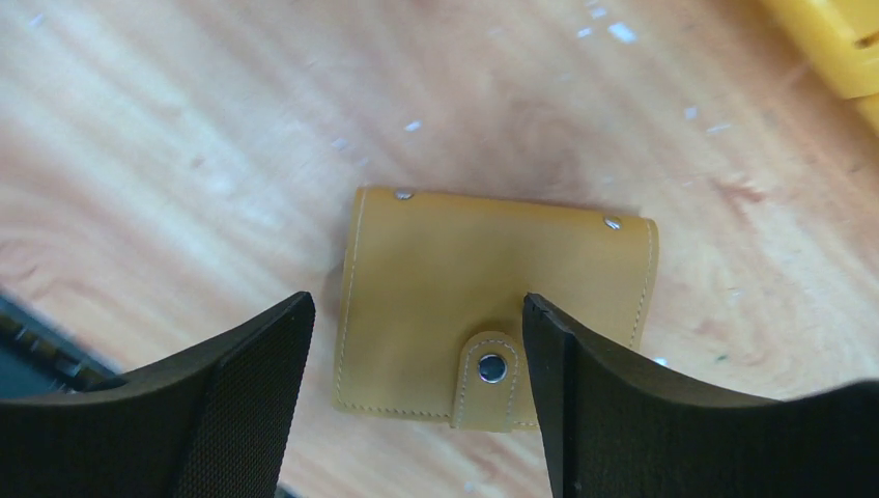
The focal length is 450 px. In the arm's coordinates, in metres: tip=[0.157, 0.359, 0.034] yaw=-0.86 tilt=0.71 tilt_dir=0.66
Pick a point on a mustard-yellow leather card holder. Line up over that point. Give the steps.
Mustard-yellow leather card holder: pixel (450, 254)
Going straight down, the gripper lands at: (417, 302)
Offset right in the picture: about 0.012 m
Offset up in the picture: about 0.016 m
Picture right, in the arm's axes = (cos(yaw), sin(yaw)) = (cos(-0.86), sin(-0.86)) = (0.652, -0.758)
Picture up, in the arm's axes = (-sin(yaw), cos(yaw)) = (0.758, 0.652)
Move = offset right * picture right + offset up * picture up = 0.012 * (0.652, -0.758) + 0.016 * (0.758, 0.652) = (0.020, 0.001) m
New position = tip + move = (0.157, 0.359) + (0.020, 0.001) = (0.177, 0.360) m
Length of the move = sqrt(0.020^2 + 0.001^2) = 0.02002 m
Lined up already (within 0.02 m)? 0.02002 >= 0.02, so no
